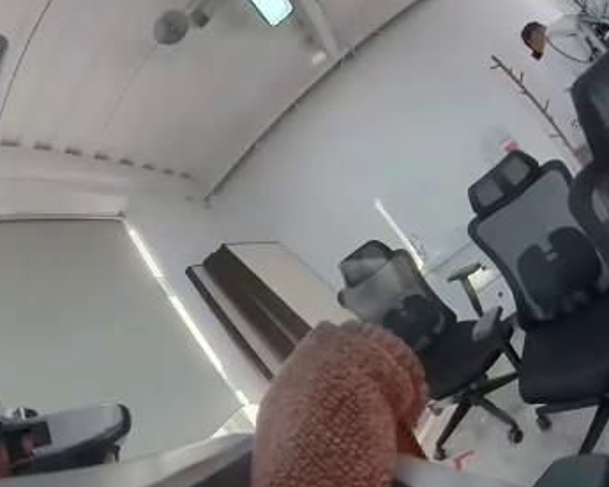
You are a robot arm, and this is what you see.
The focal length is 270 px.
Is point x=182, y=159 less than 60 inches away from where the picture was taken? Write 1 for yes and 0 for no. 0
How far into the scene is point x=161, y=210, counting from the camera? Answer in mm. 2380
